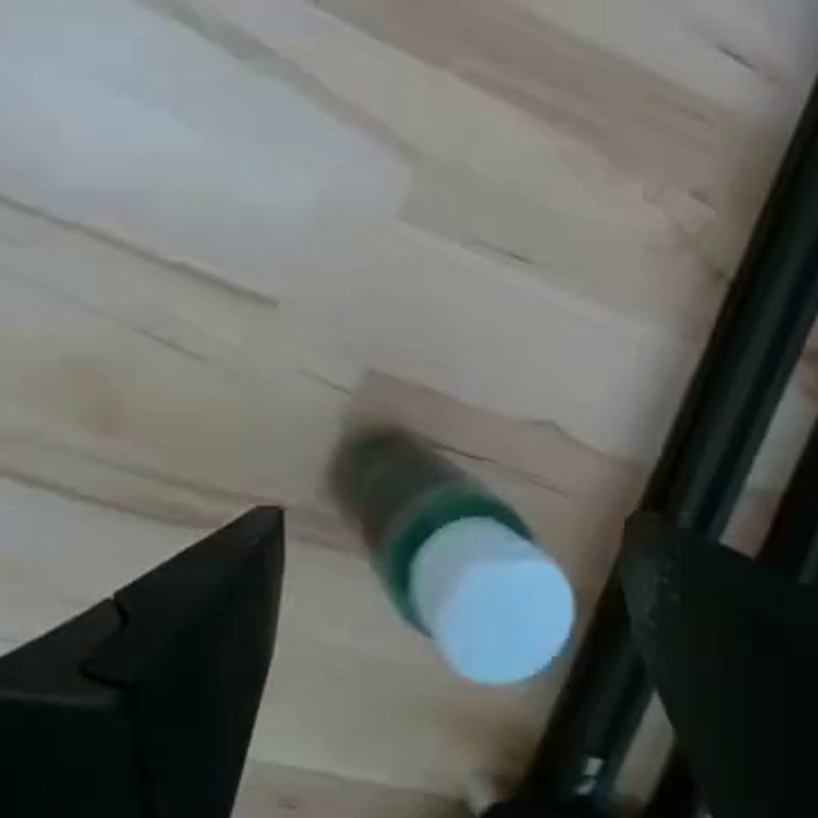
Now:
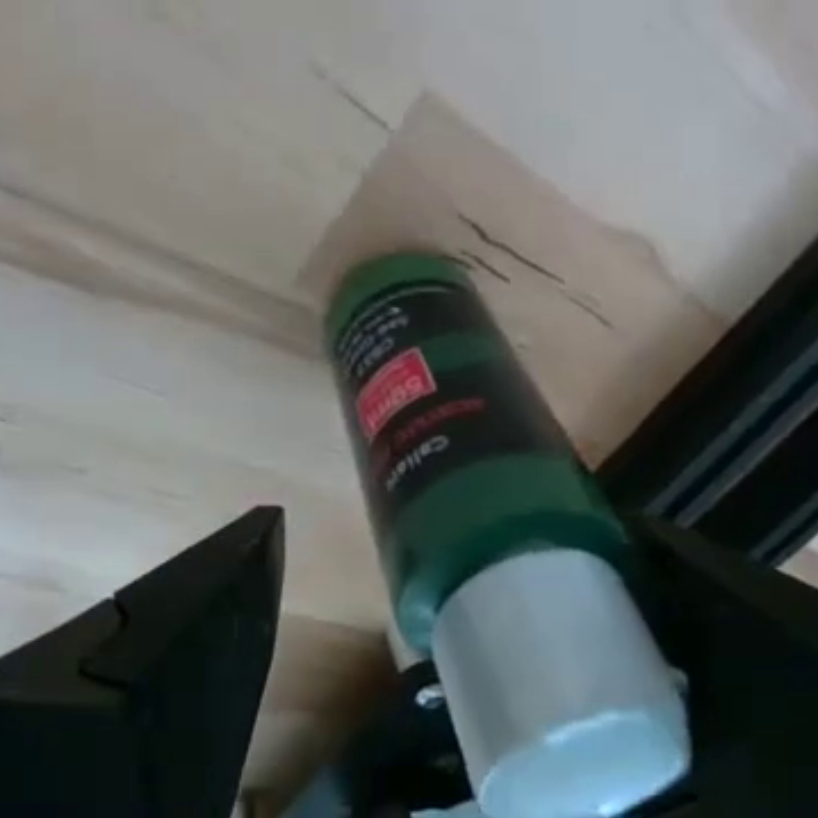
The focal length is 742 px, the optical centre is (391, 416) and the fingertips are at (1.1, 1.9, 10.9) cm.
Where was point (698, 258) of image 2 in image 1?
[601, 430]
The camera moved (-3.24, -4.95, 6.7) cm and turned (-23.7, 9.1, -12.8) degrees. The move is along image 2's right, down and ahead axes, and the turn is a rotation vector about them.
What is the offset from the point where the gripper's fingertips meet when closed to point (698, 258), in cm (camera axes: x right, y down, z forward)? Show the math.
In image 1: (601, 430)
Lens distortion: small
With the camera's turn undone = (601, 430) rotated by (23.7, -9.1, 12.8) degrees = (514, 151)
Disparity in x = 514 - 698 = -184 px
Pixels from centre = 514 - 391 = 123 px
Depth = (focal length × move right - pixels from centre × move ahead) / disparity = (742 × (-3.24) - 123 × 6.7) / (-184) = (-2404.08 - 824.1) / (-184) = -3228.18 / (-184) = 17.5 cm
Right of the camera = (x - centre x) × depth / focal length = (698 - 391) × 17.5 / 742 = 7.2 cm
Down from the camera = (y - centre y) × depth / focal length = (258 - 416) × 17.5 / 742 = -3.7 cm
From the fingertips = (right, down, depth) - fingertips = (7.2, -3.7, 17.5) - (1.1, 1.9, 10.9) = (6.1, -5.6, 6.6) cm
Between the fingers? no
